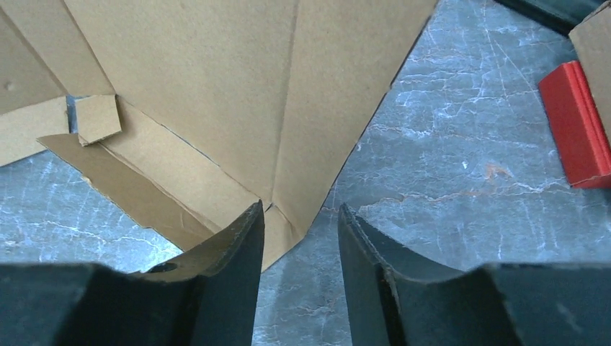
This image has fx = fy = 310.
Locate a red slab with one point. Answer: (580, 122)
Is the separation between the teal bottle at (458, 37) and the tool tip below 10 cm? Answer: not visible
